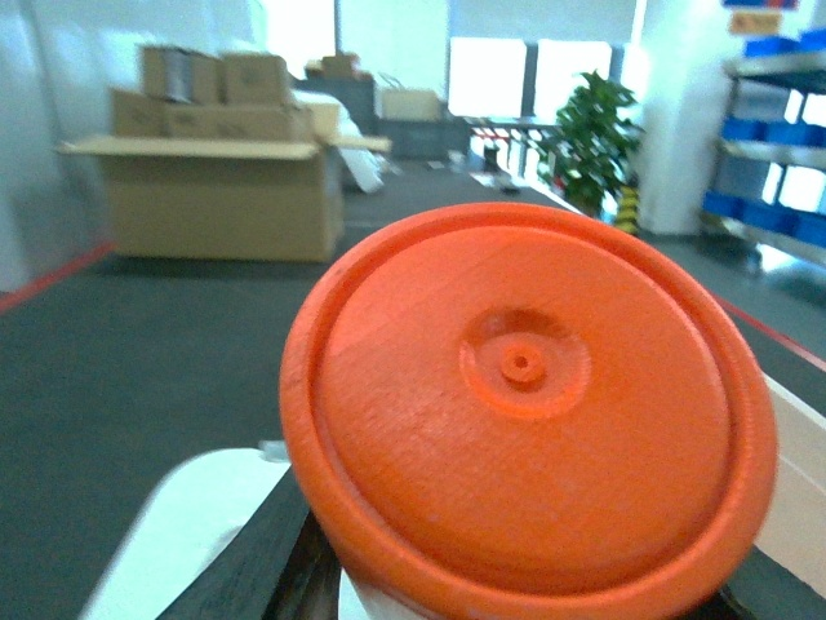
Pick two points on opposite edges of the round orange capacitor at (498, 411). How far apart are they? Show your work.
Real size ≈ 5.9 cm
Endpoints: (282, 411), (771, 411)
Size in pixels = 771 - 282 = 489 px
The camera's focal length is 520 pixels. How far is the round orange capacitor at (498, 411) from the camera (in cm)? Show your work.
Distance from the camera = focal length * real size / size in pixels = 520 * 5.9 / 489 = 6.3 cm
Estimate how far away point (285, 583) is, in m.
0.063
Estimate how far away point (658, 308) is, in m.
0.064
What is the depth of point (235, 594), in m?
0.060
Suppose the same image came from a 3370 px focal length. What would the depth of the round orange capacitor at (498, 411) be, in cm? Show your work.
Distance from the camera = focal length * real size / size in pixels = 3370 * 5.9 / 489 = 40.7 cm
